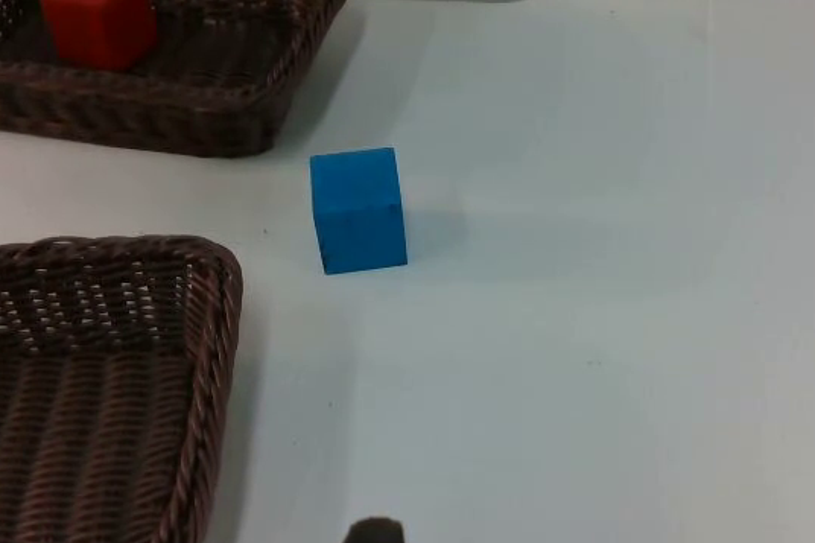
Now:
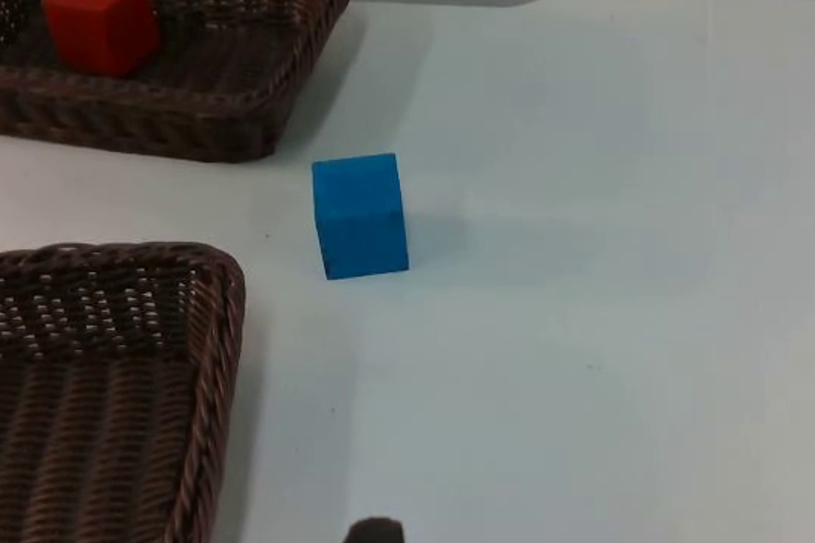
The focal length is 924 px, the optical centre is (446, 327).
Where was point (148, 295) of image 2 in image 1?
[144, 289]
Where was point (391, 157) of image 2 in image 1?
[390, 151]
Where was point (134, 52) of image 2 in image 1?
[132, 47]
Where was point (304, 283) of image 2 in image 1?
[302, 277]
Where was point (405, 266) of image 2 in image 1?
[403, 261]
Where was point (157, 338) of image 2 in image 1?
[153, 332]
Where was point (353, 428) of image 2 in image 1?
[351, 422]
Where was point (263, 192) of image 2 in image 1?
[261, 187]
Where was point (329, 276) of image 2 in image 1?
[327, 270]
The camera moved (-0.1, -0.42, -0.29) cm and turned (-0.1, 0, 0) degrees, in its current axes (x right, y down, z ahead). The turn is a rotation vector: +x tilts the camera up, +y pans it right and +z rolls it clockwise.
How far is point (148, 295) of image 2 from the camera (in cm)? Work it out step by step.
Same point in image 1: (144, 289)
Lens distortion: small
With the camera's turn undone = (144, 289) rotated by (0.1, 0, 0) degrees = (144, 287)
Disparity in y = 287 - 295 = -8 px, too small to triangulate
Estimated depth ≈ 47.4 cm
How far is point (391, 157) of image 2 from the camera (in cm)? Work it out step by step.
Same point in image 1: (390, 151)
Lens distortion: small
With the camera's turn undone = (390, 151) rotated by (0.1, 0, 0) degrees = (390, 149)
Disparity in y = 149 - 157 = -8 px, too small to triangulate
Estimated depth ≈ 53.1 cm
